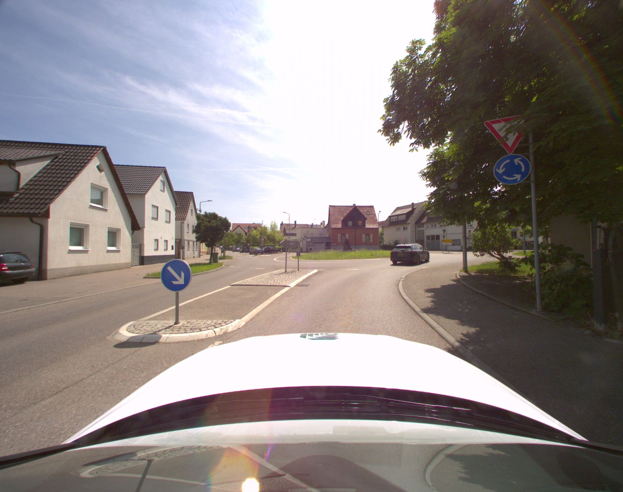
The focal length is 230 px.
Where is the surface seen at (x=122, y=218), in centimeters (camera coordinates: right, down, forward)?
(-1344, -179, 1624)

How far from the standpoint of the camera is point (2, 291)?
25.9ft

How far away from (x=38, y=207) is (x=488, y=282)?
61.3 ft

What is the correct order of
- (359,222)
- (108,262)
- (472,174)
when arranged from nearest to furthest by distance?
(472,174) → (108,262) → (359,222)

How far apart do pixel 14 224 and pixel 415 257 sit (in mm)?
21348

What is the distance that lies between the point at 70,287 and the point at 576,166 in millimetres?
14921

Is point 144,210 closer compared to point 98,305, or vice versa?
point 98,305

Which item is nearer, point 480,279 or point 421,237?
point 480,279

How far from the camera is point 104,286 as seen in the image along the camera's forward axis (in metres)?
8.99

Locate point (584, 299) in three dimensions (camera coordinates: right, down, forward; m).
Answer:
(4.89, 0.98, 4.24)

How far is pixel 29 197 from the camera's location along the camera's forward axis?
11.0 meters

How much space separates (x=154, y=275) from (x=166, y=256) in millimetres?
13225

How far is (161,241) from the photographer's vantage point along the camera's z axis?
2223 centimetres

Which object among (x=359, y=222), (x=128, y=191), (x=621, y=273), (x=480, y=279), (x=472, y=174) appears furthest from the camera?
(x=359, y=222)

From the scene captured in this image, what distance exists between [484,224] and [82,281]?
17201mm

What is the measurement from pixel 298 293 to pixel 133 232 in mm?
18857

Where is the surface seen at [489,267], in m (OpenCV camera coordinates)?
(7.47, 0.99, 10.05)

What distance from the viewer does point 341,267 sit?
599 inches

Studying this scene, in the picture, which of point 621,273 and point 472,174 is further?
point 472,174

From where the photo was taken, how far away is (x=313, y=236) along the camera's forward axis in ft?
193

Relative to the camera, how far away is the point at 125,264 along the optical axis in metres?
16.6

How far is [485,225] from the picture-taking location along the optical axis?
9.25m

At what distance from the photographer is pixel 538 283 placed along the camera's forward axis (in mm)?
4794
